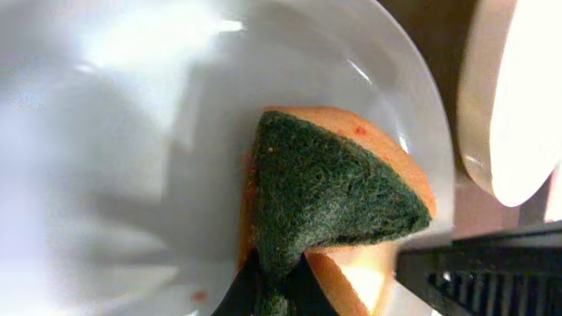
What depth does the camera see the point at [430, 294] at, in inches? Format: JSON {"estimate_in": 5.3}
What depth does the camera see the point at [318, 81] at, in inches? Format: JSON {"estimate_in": 4.0}
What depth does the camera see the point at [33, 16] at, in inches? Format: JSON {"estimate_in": 2.2}
